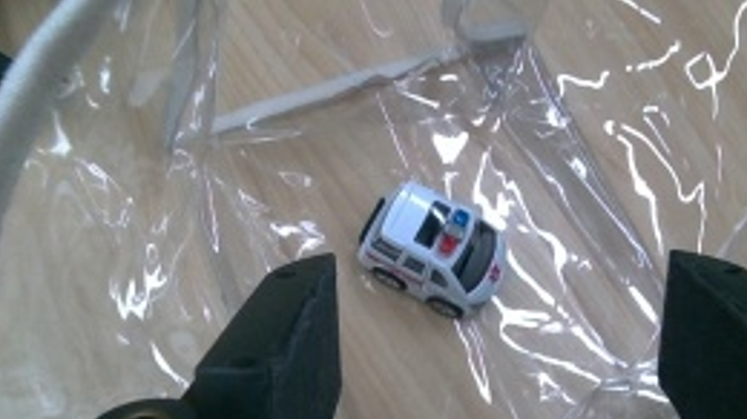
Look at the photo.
> Is there more horizontal room between the bag at pixel <659, 81> and the left edge of the photo than between it and the right edge?
[A] yes
[B] no
A
> Would the bag at pixel <659, 81> sit on the left once the photo is rotated through 180 degrees?
[A] no
[B] yes
B
